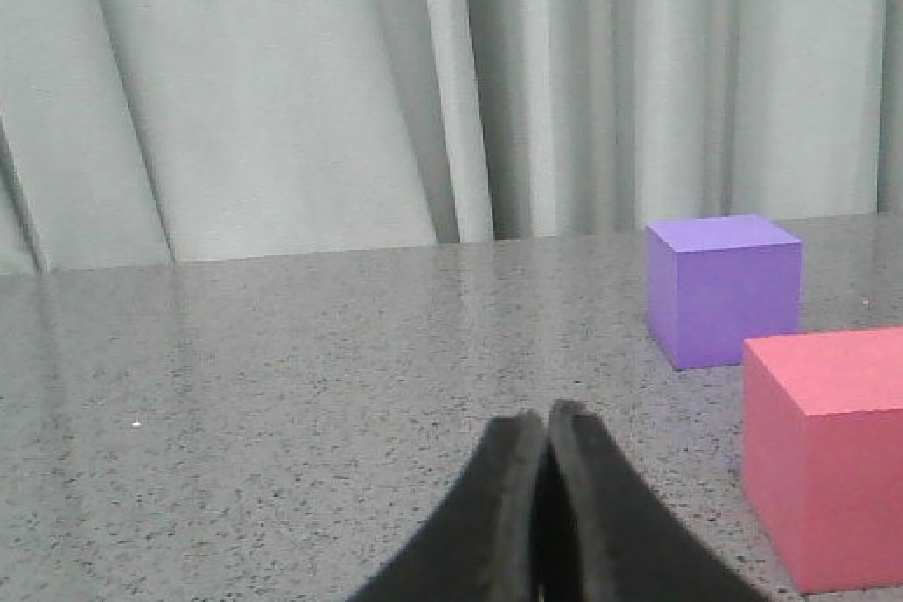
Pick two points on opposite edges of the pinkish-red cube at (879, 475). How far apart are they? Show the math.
True span ≈ 8.0 cm
Opposite edges: (870, 331), (887, 584)
Span in pixels = √((887 − 870)² + (584 − 331)²) = 254 px
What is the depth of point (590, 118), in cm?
67.4
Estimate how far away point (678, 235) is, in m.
0.424
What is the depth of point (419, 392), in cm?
40.4
